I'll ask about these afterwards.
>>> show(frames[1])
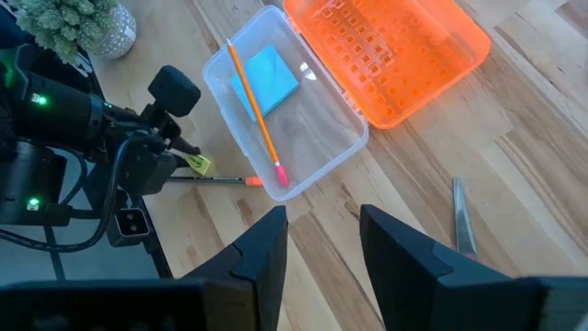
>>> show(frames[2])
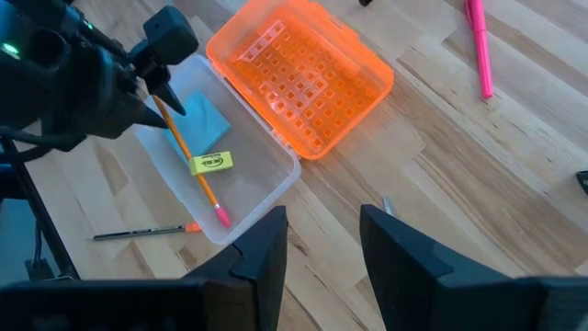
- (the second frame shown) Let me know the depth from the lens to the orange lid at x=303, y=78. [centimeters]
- 37.3cm
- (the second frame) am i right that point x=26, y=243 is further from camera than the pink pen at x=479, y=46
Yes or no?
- Yes
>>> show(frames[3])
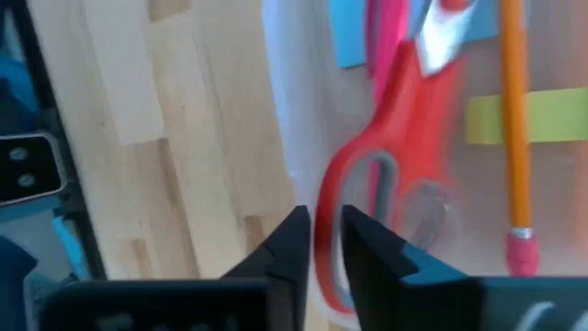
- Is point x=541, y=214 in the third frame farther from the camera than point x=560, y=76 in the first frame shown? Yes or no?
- No
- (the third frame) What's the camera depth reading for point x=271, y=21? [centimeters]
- 15.2cm
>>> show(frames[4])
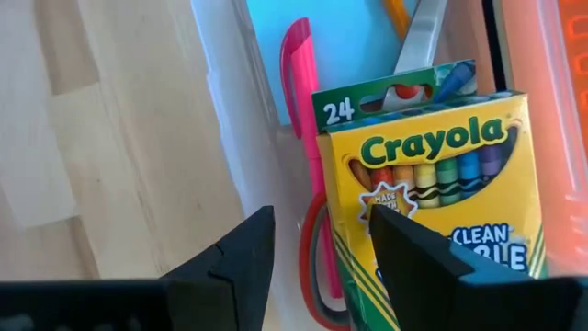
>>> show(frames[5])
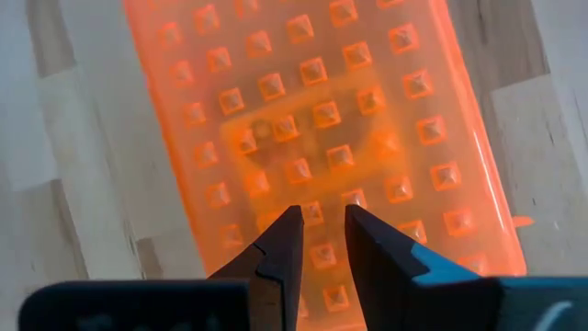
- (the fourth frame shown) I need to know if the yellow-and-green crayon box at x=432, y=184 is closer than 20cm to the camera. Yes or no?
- Yes
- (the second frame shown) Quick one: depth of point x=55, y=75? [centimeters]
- 20.3cm
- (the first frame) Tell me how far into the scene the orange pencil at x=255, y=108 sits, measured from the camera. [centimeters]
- 37.6cm
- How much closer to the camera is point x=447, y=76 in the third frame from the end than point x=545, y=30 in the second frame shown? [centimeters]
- 19.7cm
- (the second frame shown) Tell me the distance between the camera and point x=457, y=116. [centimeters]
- 32.1cm
